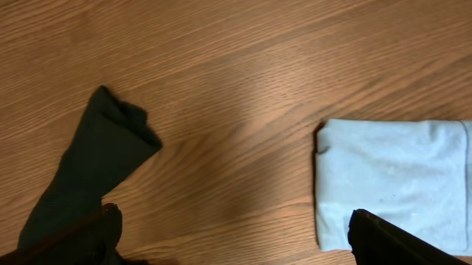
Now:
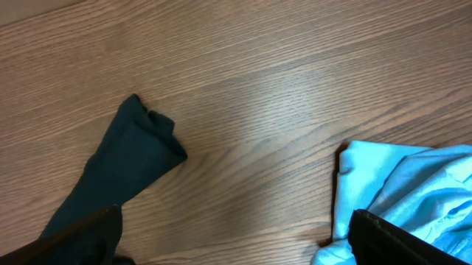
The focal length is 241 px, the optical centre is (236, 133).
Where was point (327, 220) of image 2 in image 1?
[308, 201]
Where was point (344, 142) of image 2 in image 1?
[321, 121]
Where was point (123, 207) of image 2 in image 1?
[103, 200]
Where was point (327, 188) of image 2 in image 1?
[305, 168]
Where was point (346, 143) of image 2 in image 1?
[323, 122]
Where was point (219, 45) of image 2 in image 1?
[187, 29]
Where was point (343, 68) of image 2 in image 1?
[315, 45]
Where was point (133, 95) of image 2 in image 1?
[102, 87]
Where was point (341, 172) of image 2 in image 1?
[318, 152]
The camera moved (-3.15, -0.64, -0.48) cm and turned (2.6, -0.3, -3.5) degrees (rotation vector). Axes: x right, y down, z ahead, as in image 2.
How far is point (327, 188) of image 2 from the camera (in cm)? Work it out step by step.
Match in image 1: (305, 168)
Lens distortion: small
Corrected for the turn = (305, 168) rotated by (-2.6, 0.3, 3.5) degrees = (304, 184)
Shift in x = 304 - 327 = -23 px
Pixels from centre = 304 - 236 = 68 px
Depth = (focal length * move right - pixels from centre * move ahead) / shift = (241 * (-3.15) - 68 * (-0.48)) / (-23) = (-759.15 - (-32.64)) / (-23) = -726.51 / (-23) = 31.6 cm
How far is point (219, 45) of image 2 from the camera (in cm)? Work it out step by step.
Match in image 1: (187, 29)
Lens distortion: small
Corrected for the turn = (187, 29) rotated by (-2.6, 0.3, 3.5) degrees = (195, 39)
Shift in x = 195 - 219 = -24 px
Pixels from centre = 195 - 236 = -41 px
Depth = (focal length * move right - pixels from centre * move ahead) / shift = (241 * (-3.15) - (-41) * (-0.48)) / (-24) = (-759.15 - 19.68) / (-24) = -778.83 / (-24) = 32.5 cm
